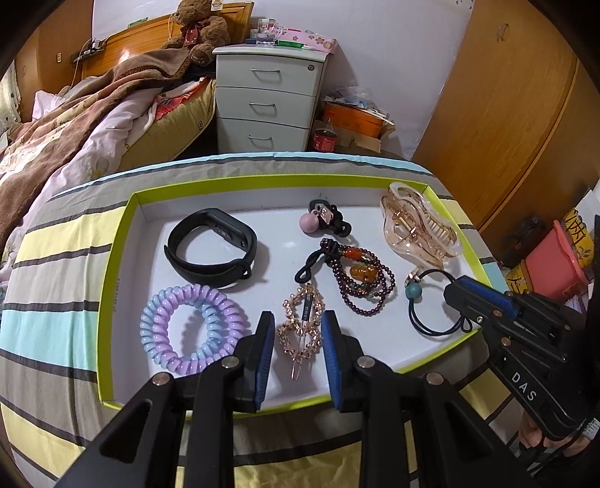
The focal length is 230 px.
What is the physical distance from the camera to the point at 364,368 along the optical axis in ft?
0.240

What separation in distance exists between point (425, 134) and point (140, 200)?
4.517 feet

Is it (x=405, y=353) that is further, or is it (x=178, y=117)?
(x=178, y=117)

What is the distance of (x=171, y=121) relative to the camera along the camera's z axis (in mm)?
571

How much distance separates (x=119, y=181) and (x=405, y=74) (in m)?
1.316

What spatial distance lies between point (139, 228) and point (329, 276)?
15.0cm

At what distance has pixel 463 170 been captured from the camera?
65.4 centimetres

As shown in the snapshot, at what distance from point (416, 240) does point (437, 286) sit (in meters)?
0.048

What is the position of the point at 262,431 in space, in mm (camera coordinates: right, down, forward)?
(-19, 96, 101)

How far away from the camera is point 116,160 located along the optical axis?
38.9cm

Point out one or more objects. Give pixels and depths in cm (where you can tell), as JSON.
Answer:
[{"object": "counter", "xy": [56, 263]}, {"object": "coil tie", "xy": [192, 330]}, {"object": "wristband", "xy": [211, 246], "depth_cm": 16.1}, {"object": "tray", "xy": [120, 285], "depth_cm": 11.5}]

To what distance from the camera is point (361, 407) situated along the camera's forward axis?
0.066 metres

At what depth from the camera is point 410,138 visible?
43.70 inches

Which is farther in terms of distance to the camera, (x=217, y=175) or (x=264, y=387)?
(x=217, y=175)

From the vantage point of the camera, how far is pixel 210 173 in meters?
0.209

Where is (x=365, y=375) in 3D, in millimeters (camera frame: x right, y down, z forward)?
(24, 40, 70)

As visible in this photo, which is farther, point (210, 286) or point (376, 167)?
point (376, 167)

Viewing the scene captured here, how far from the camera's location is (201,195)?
163 mm
